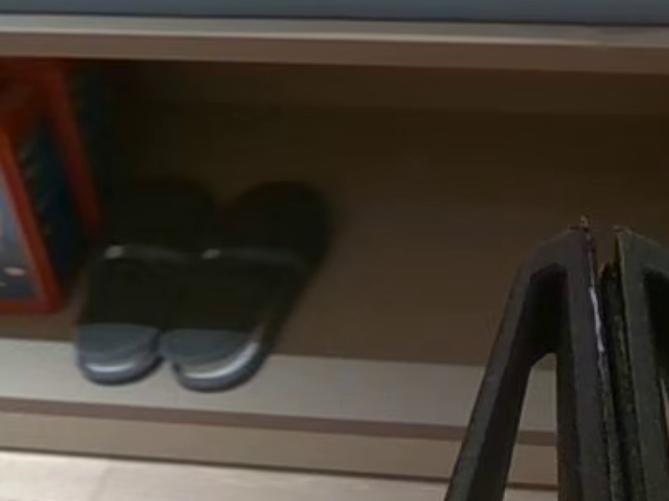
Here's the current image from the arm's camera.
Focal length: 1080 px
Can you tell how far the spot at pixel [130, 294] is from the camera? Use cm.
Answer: About 104.6 cm from the camera.
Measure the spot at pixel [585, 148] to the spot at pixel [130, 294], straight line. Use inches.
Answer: 20.1 in
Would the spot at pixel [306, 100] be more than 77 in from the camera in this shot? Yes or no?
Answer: no
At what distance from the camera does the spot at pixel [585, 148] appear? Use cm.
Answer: Looks like 118.8 cm.
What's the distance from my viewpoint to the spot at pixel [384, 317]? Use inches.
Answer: Maybe 40.3 in.
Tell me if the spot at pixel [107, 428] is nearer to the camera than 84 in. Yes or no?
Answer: yes
